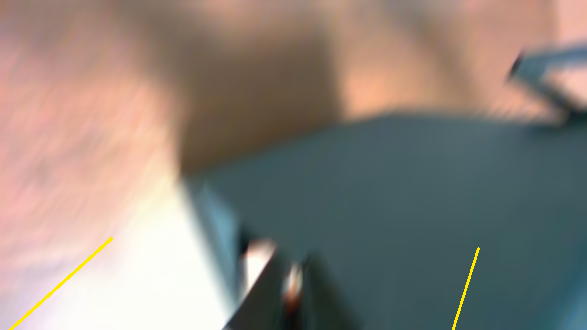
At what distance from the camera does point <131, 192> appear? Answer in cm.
approximately 25.4 centimeters
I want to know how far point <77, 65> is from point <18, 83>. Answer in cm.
approximately 4.0 centimeters
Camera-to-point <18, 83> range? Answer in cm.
approximately 21.7 centimeters
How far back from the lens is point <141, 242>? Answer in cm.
approximately 25.7 centimeters
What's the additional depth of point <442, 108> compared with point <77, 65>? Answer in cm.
approximately 24.4 centimeters
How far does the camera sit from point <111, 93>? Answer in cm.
approximately 24.7 centimeters
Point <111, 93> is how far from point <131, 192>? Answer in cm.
approximately 8.5 centimeters
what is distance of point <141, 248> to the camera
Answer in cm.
approximately 25.7 centimeters
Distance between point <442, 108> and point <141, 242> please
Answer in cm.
approximately 46.0 centimeters
